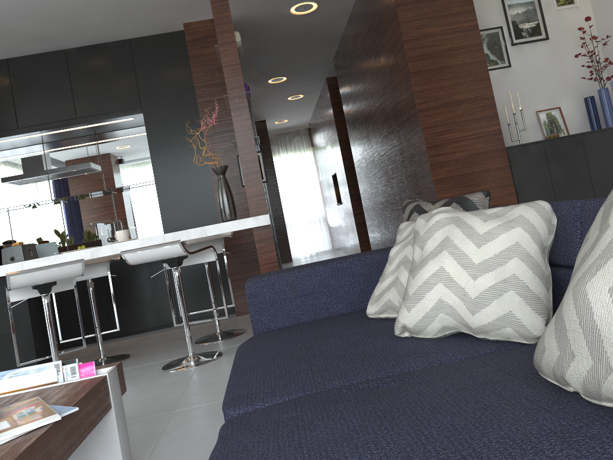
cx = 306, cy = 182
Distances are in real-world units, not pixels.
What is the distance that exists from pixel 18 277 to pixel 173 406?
3.55ft

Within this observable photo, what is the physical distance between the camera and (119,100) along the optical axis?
463 centimetres

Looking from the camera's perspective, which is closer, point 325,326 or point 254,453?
point 254,453

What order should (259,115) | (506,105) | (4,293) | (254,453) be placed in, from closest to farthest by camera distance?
(254,453), (4,293), (506,105), (259,115)

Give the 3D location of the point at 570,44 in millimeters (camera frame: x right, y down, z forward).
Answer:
(2107, -1101, 4216)

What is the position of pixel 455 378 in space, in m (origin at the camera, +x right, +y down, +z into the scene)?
(0.30, 0.40, 1.08)

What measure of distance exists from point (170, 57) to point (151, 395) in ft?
10.1

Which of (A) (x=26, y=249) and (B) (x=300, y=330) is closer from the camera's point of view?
(B) (x=300, y=330)

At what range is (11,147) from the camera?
16.2 feet

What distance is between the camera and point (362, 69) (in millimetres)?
5057

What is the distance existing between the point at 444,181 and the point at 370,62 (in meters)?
1.55

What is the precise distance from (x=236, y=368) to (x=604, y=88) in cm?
368

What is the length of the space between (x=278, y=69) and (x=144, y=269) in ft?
10.1

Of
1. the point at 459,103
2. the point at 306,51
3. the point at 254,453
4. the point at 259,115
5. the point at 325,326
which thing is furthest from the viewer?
the point at 259,115

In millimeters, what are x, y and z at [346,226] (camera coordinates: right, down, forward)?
(608, 661, 8075)

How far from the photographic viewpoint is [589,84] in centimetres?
420

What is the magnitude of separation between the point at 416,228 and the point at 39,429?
1097 millimetres

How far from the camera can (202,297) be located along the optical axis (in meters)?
4.54

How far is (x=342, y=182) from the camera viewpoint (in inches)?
300

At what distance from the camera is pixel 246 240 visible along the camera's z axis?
14.7 feet

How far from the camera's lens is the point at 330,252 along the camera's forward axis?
9.67 meters

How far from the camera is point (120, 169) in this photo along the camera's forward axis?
5049 millimetres
